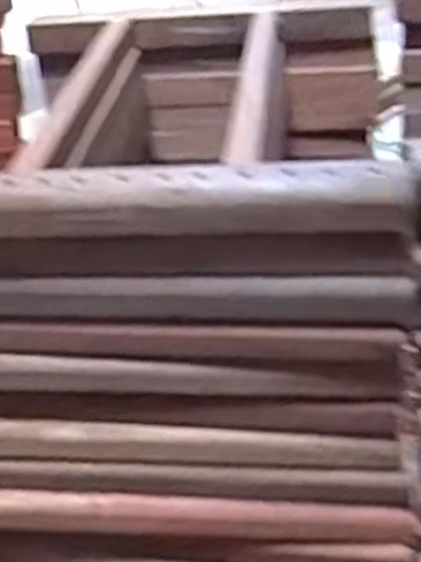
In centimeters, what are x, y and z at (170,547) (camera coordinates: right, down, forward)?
(-3.0, 19.5, 67.6)

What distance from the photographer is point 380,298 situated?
540 millimetres

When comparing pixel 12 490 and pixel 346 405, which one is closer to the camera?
pixel 346 405

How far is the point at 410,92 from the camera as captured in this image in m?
0.899

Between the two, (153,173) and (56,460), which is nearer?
(153,173)

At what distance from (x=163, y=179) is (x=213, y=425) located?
188mm

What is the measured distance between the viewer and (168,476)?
2.119ft

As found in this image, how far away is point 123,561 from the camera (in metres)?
0.690

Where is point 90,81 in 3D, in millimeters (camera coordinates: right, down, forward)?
(-96, -161, 704)

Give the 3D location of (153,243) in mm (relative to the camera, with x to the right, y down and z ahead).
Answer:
(-35, -23, 547)

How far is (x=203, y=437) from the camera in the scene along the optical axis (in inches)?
24.58

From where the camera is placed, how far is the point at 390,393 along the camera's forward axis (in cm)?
57.8

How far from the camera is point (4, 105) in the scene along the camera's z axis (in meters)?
0.874

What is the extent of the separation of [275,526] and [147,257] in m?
0.226

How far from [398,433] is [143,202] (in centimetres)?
23.3

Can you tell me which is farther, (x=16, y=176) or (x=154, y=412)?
(x=154, y=412)

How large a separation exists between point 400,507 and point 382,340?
14.0 cm

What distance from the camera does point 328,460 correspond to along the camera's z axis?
24.52 inches

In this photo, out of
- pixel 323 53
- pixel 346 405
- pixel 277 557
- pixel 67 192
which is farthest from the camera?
pixel 323 53

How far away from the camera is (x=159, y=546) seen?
67.7cm

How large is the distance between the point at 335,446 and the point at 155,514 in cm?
14.3

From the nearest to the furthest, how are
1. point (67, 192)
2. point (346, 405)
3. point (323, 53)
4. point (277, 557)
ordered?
point (67, 192)
point (346, 405)
point (277, 557)
point (323, 53)

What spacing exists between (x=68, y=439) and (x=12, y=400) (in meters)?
0.048
